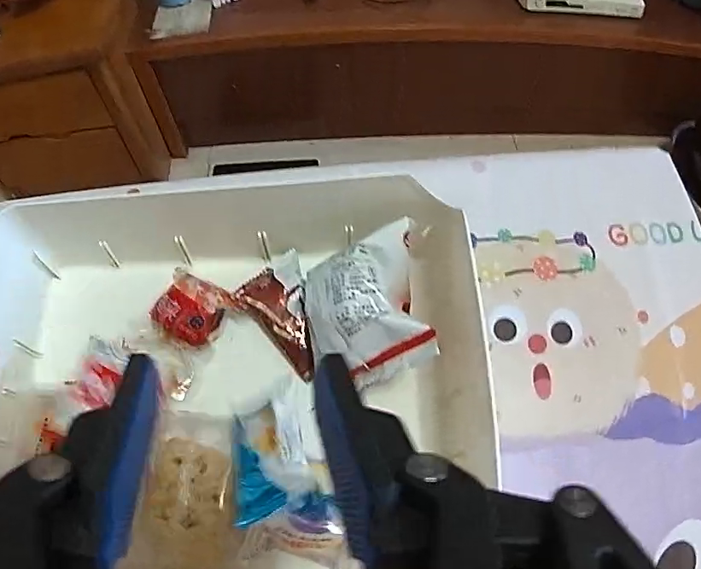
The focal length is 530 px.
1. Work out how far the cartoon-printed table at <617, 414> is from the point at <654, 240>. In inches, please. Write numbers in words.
six inches
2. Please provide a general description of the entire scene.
A white plastic tray containing several wrapped snacks rests on a surface printed with pastel cartoon faces. The dark jaws of a gripper extend over the tray from the bottom of the view. Brown wooden furniture stands in the background on a light tiled floor.
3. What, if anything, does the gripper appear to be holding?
Nothing clearly visible
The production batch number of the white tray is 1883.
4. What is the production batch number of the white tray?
1883
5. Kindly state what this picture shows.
The picture shows an open two-jawed gripper positioned above a white tray of assorted packaged snacks on a cartoon-printed surface.
